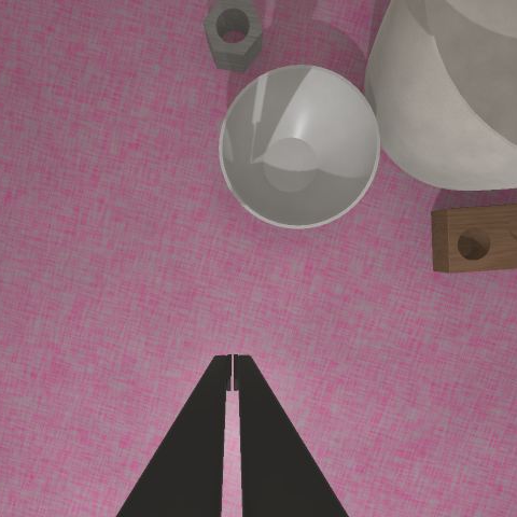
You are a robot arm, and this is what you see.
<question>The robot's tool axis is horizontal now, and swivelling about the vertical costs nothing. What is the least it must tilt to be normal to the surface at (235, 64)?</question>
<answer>0 degrees</answer>
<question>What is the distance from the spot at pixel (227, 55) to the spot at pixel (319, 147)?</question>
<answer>96 millimeters</answer>
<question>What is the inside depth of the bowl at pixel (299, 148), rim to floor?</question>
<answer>37 millimeters</answer>
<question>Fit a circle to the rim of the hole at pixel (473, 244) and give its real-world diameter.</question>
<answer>24 millimeters</answer>
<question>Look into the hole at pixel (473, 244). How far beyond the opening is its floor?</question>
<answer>16 millimeters</answer>
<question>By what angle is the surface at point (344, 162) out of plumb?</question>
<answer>43 degrees</answer>
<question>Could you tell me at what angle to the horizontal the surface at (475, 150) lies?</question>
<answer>88 degrees</answer>
